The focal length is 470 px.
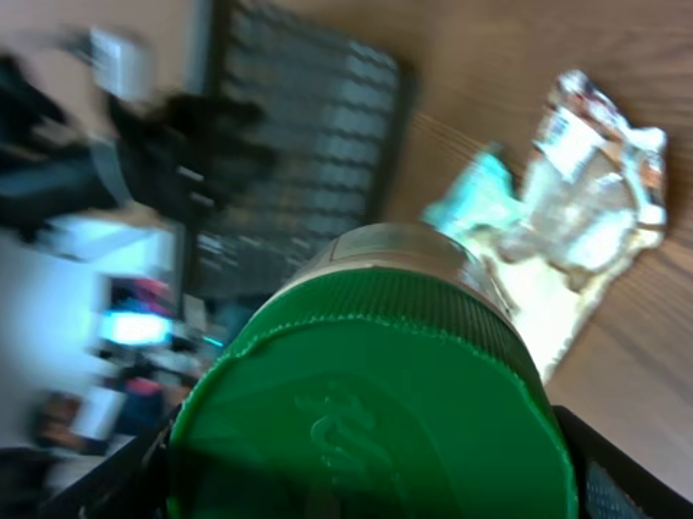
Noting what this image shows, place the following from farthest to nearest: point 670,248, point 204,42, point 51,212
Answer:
1. point 204,42
2. point 51,212
3. point 670,248

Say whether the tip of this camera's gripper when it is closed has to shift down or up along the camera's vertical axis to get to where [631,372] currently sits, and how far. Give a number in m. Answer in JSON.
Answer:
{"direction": "down", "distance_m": 0.044}

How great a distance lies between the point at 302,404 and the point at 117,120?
35.3 cm

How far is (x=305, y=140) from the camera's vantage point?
0.589 meters

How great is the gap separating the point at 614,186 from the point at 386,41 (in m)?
0.529

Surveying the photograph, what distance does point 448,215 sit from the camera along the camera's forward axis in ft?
1.560

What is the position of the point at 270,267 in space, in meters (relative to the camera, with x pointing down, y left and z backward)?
(0.011, 0.104, -0.666)

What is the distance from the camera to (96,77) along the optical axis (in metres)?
0.350

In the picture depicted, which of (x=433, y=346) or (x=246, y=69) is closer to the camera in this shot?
(x=433, y=346)

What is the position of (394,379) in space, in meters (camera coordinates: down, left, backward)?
(0.018, -0.007, -0.069)

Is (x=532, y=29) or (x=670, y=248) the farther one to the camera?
(x=532, y=29)

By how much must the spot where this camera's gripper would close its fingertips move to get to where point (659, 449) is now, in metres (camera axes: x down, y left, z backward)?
(0.089, -0.195, -0.191)

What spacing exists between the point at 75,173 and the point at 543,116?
389mm

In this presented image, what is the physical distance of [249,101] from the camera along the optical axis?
0.536m

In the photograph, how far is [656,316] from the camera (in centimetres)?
29.4

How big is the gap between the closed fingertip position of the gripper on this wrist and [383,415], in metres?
0.027

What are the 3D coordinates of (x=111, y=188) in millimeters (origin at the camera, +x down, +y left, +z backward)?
(-56, 183, -382)

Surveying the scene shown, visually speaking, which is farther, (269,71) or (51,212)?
(269,71)

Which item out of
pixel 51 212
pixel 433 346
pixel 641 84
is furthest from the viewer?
pixel 51 212

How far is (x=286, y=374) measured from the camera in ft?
0.233

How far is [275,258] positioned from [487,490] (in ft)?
1.979

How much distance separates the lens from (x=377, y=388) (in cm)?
6.9

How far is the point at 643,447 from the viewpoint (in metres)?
0.296

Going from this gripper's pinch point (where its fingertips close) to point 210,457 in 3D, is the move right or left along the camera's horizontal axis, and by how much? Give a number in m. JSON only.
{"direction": "left", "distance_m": 0.029}

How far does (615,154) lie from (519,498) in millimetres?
300

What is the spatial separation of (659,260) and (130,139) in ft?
1.289

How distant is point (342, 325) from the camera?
0.068 m
